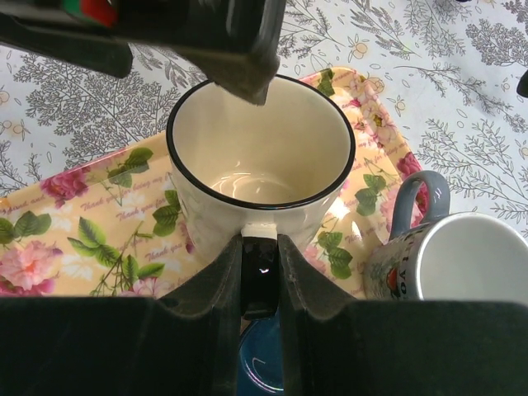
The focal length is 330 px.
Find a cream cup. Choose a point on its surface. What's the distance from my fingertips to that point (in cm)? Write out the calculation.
Where the fingertips would meet: at (261, 243), depth ≈ 14.9 cm
Cream cup: at (206, 214), depth ≈ 14.7 cm
Ahead = object depth - fingertip depth = 14.7 - 14.9 = -0.2 cm
Right of the fingertips ≈ -2.5 cm
Down from the fingertips ≈ -1.3 cm
Total distance = √(ahead² + right² + down²) = √((-0.2)² + (-2.5)² + (-1.3)²) = 2.8 cm
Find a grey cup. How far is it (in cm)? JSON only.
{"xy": [462, 264], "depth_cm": 17.2}
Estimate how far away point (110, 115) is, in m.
0.25
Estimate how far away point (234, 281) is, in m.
0.09
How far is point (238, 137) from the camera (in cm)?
19.6
